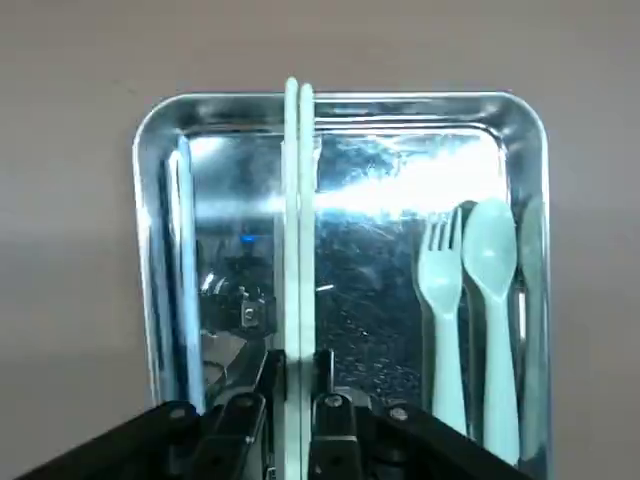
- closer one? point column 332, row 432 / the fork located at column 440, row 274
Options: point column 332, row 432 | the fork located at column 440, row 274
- point column 332, row 432
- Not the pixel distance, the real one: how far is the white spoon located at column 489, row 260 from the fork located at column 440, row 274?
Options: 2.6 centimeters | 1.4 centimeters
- 2.6 centimeters
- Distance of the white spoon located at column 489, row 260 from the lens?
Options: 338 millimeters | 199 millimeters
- 199 millimeters
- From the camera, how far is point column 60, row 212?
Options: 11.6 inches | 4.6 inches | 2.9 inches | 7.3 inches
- 7.3 inches
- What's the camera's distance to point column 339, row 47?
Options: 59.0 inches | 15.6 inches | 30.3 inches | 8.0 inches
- 8.0 inches
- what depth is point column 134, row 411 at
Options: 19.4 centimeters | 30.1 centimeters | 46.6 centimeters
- 19.4 centimeters
